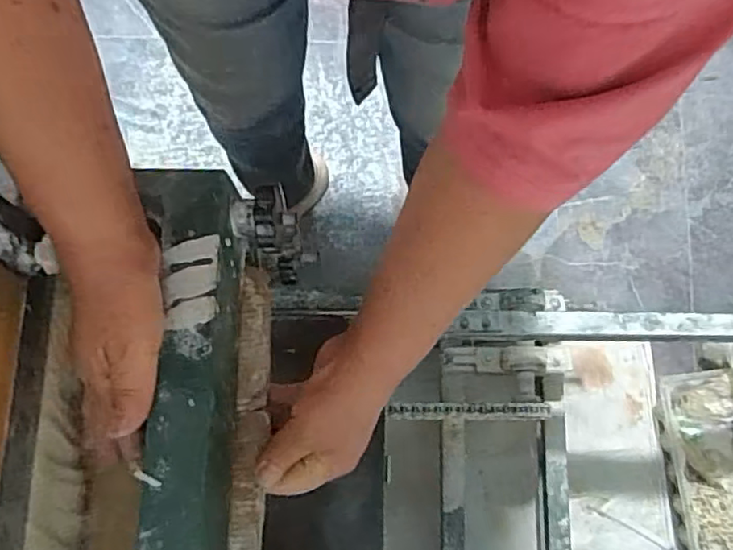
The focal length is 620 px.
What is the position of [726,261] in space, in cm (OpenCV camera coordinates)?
(66.1, -2.5, 108.4)

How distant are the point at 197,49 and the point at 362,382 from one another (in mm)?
420

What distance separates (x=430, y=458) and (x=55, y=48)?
32.75 inches

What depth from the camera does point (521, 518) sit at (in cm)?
97.0

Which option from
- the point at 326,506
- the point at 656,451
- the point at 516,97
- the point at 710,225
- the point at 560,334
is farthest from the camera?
the point at 710,225

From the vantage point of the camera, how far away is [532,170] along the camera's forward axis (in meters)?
0.33

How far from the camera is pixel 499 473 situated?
990 millimetres

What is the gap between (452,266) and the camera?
367 mm

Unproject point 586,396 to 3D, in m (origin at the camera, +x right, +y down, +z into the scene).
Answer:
(0.394, 0.218, 1.057)

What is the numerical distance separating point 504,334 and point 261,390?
15.90 inches

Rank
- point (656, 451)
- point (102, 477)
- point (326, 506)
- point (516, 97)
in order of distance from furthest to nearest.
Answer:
point (656, 451) → point (326, 506) → point (102, 477) → point (516, 97)

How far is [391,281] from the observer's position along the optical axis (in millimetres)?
391

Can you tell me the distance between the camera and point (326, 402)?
39.9 cm

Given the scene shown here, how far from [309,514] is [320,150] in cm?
72.4

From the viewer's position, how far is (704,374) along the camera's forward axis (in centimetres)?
96.5

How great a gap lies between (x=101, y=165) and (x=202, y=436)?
0.16 metres

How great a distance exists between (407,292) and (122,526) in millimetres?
248

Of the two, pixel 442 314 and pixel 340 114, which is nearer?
pixel 442 314

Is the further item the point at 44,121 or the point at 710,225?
the point at 710,225

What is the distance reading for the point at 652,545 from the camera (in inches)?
37.71

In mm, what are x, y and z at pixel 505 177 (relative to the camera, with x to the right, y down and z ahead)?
(77, -52, 338)

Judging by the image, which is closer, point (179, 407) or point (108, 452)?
point (179, 407)

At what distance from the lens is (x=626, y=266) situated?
1089 millimetres
